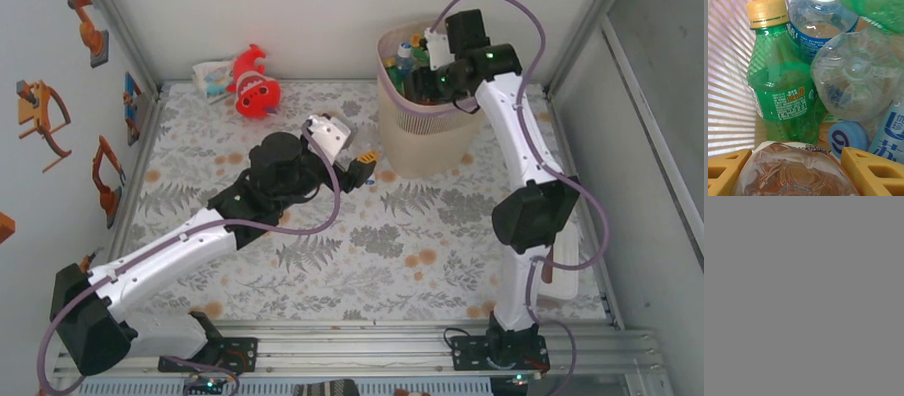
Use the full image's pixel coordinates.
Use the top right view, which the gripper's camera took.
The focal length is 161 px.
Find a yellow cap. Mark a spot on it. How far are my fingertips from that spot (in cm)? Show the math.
Where the fingertips would meet: pixel (796, 156), depth ≈ 9.4 cm
Yellow cap: pixel (767, 14), depth ≈ 9.7 cm
Forward = object depth − fingertip depth = 9.7 − 9.4 = 0.3 cm
Right of the fingertips ≈ -1.7 cm
Down from the fingertips ≈ -8.5 cm
Straight-line distance = √(forward² + right² + down²) = √(0.3² + (-1.7)² + (-8.5)²) = 8.7 cm
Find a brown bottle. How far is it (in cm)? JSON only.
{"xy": [794, 173], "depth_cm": 6.1}
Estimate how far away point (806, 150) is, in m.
0.070
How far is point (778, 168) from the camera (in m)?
0.062
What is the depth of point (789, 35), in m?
0.110
